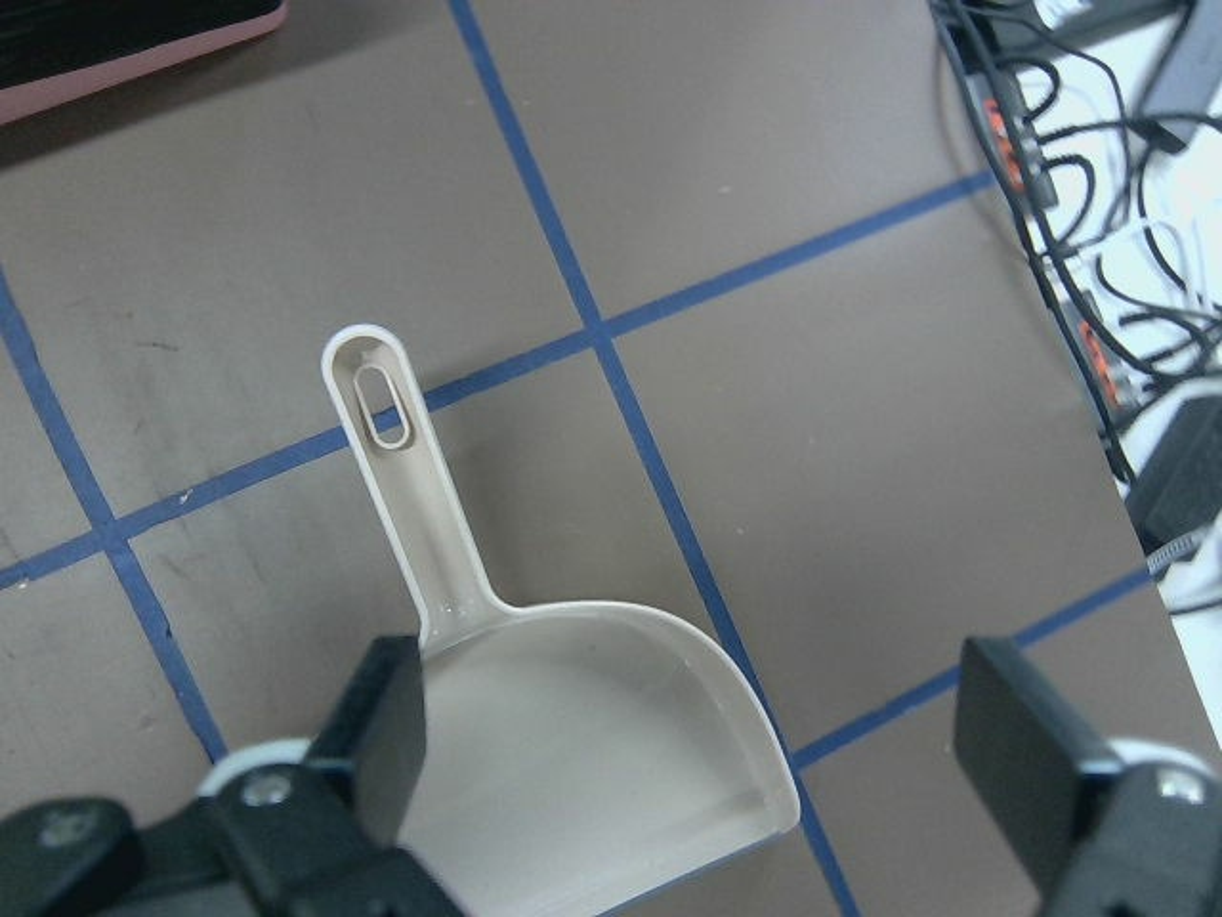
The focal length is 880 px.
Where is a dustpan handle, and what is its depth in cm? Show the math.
Position in the image: (401, 459)
Edges: (353, 325), (465, 634)
Apparent size = √((465 − 353)² + (634 − 325)²) = 329 px
Real size ≈ 15.7 cm
Distance = focal length × real size ÷ apparent size = 880 × 15.7 ÷ 329 = 42.0 cm
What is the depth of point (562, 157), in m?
0.460
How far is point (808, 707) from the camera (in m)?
0.454
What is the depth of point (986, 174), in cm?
50.8
